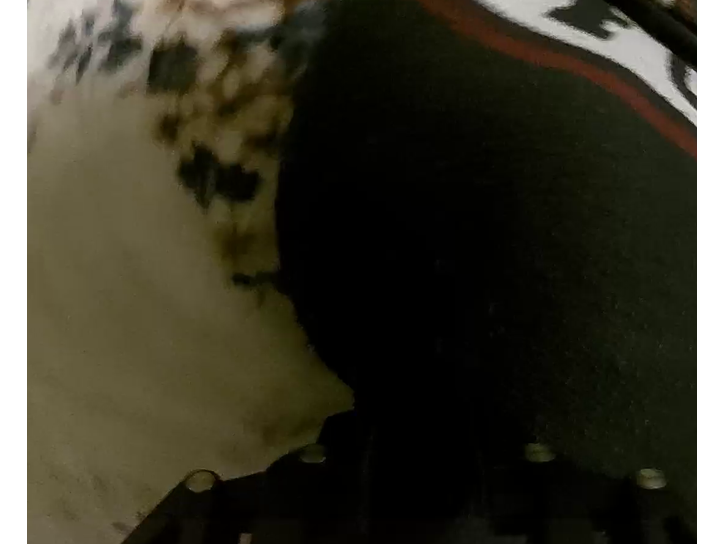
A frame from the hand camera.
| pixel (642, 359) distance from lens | 104 millimetres |
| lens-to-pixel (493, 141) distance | 109 millimetres |
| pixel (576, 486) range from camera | 58 millimetres |
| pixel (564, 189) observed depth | 108 millimetres |
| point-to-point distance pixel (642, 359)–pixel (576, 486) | 75 millimetres |
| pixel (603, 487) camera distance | 57 millimetres |
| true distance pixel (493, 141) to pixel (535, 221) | 29 millimetres |
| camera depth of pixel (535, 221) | 108 millimetres |
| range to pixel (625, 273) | 106 millimetres |
